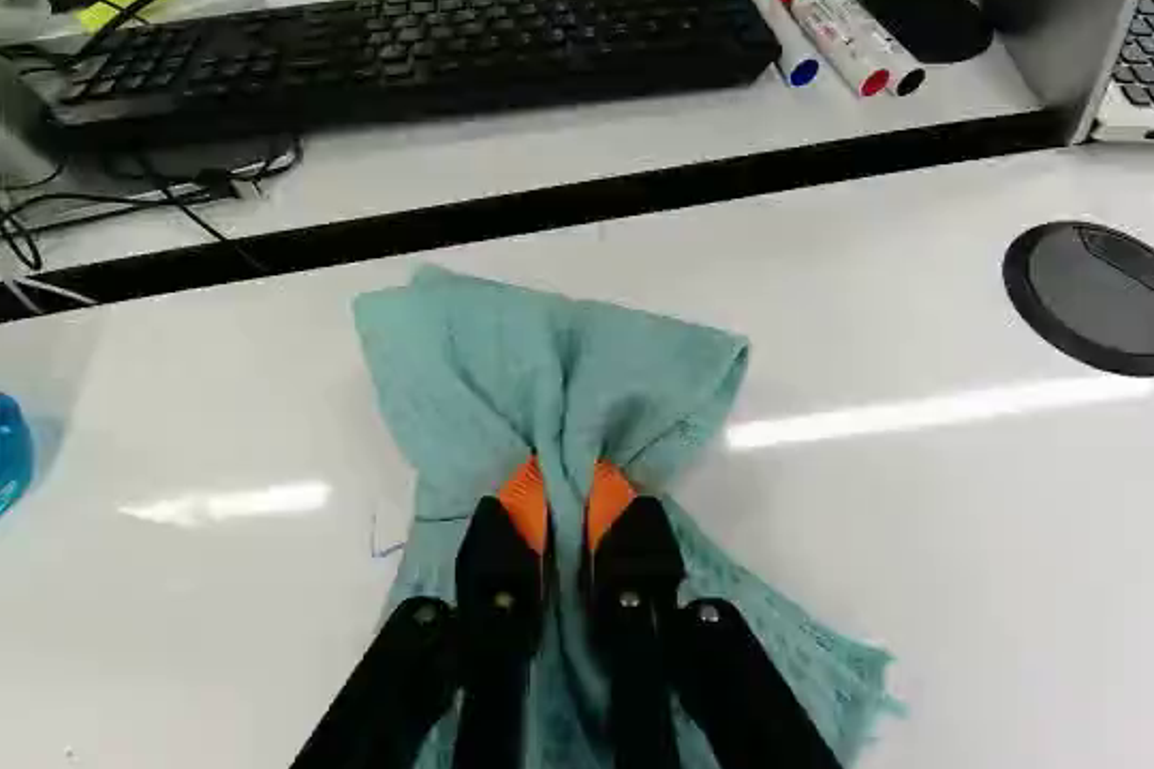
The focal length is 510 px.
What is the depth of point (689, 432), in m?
0.180
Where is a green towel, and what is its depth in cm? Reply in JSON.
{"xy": [492, 372], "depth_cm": 18.1}
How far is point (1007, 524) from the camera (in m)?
0.196
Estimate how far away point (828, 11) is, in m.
0.314
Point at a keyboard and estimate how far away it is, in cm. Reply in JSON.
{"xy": [663, 30], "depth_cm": 29.9}
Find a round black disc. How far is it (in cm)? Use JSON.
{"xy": [1086, 283], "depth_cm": 23.8}
